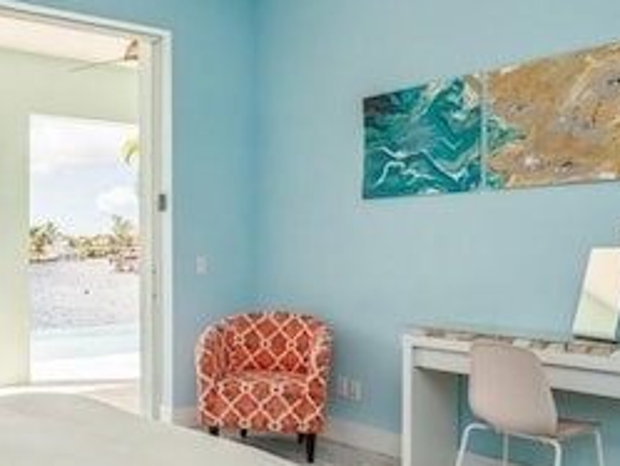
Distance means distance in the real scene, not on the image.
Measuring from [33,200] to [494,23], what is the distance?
383 centimetres

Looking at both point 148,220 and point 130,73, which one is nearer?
point 148,220

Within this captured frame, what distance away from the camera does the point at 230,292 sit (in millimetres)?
4613

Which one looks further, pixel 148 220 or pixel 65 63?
pixel 65 63

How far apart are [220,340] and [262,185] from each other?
3.62 ft

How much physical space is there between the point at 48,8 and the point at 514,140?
244 centimetres

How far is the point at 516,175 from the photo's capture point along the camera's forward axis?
11.8 ft

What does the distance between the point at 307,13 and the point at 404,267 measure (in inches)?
66.3

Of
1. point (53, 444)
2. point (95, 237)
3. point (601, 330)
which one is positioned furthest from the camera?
point (95, 237)

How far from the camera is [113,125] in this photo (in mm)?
6470

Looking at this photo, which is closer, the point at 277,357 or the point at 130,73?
the point at 277,357

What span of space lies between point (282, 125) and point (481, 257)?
1563 mm

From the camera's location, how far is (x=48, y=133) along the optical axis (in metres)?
6.25

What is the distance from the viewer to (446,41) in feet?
12.7

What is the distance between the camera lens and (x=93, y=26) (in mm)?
3977

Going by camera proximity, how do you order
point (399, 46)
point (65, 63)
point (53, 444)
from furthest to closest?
point (65, 63) > point (399, 46) > point (53, 444)

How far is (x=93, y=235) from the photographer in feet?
24.4

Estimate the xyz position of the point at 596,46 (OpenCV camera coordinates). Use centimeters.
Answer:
(116, -79, 338)

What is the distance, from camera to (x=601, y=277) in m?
3.25

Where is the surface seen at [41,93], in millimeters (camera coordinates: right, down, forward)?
(-2299, -1199, 5808)

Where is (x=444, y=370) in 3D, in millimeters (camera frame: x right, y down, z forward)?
(575, 626, 3460)

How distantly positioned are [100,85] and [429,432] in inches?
168

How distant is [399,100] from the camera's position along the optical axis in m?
4.00
